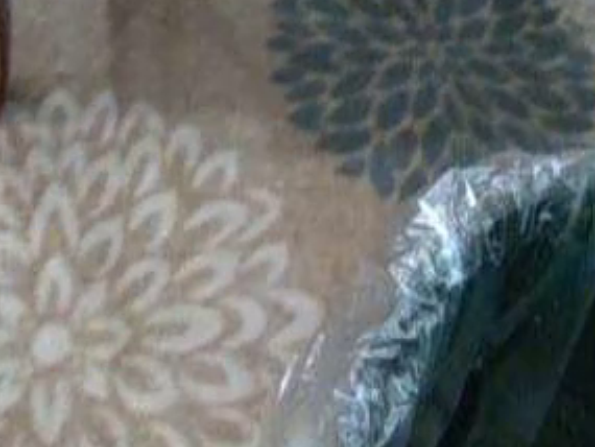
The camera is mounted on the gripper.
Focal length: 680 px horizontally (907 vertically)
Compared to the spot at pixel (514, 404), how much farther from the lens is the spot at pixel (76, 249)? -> about 0.366 meters
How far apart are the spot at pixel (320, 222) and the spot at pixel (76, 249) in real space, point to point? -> about 0.222 meters
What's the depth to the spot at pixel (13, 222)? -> about 0.605 meters
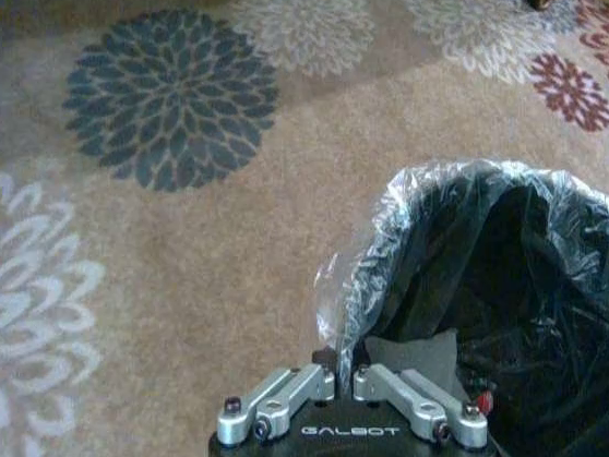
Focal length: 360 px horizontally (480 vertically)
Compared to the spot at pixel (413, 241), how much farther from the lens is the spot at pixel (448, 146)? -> about 0.502 meters
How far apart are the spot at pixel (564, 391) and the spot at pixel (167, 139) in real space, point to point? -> about 0.604 meters
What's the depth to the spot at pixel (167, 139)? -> about 0.624 meters
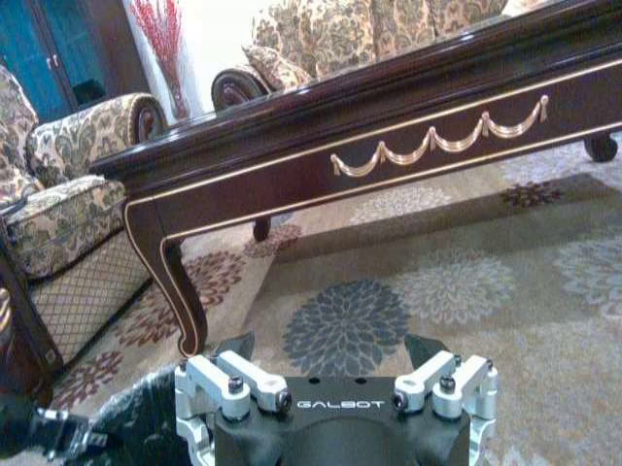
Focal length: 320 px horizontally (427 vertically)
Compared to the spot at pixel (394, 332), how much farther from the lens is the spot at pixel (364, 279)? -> about 0.238 meters
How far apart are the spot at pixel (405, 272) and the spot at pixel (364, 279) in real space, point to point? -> about 0.136 meters
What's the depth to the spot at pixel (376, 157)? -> about 0.725 meters
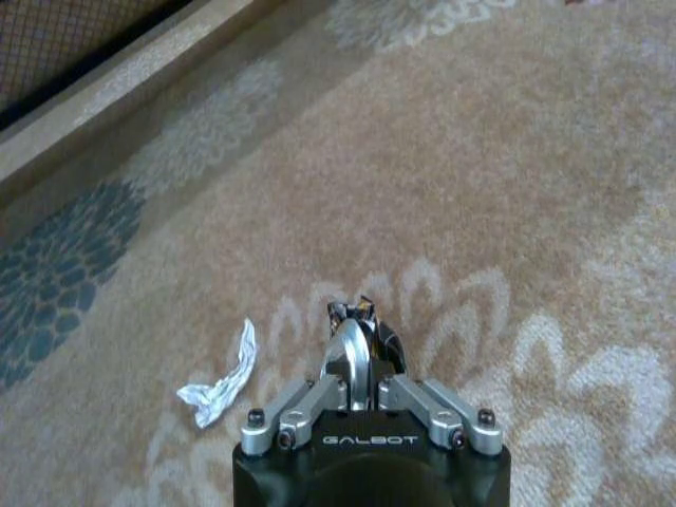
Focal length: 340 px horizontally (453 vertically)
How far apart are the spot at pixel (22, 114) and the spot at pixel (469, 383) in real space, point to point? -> about 1.733 meters
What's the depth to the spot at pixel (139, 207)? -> about 0.547 meters
